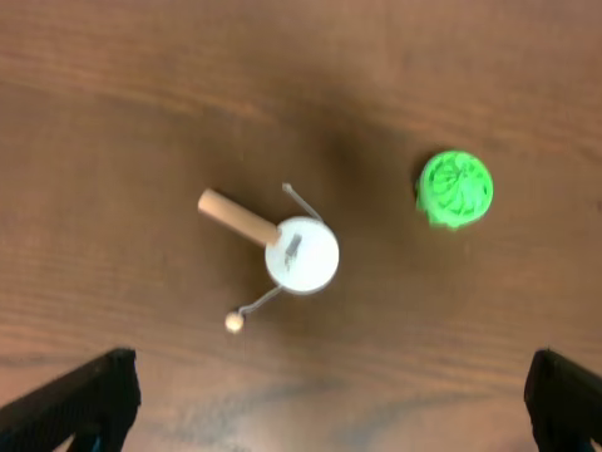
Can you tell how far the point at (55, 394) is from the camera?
Around 3.0 in.

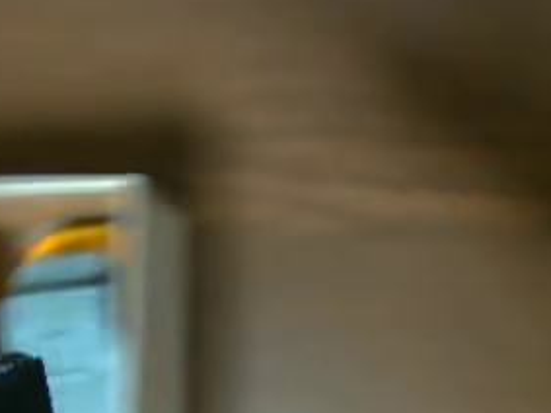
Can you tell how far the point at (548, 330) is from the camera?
Around 12.8 in.

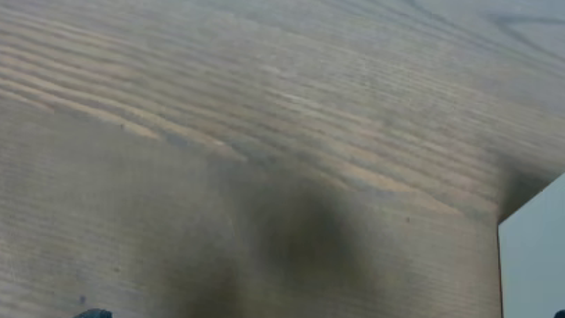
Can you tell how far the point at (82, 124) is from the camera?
Around 12.5 in.

